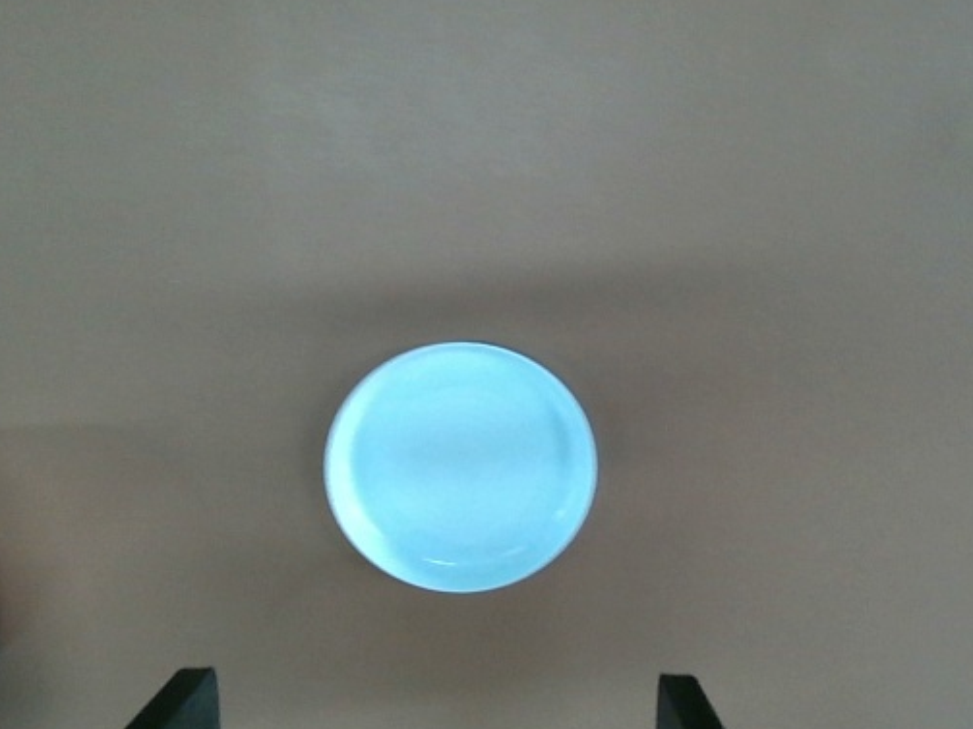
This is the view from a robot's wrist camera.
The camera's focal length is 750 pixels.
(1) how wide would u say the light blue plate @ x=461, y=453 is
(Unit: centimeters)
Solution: 18.6 centimeters or so.
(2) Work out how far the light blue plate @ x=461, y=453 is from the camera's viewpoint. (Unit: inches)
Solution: About 20.9 inches from the camera.
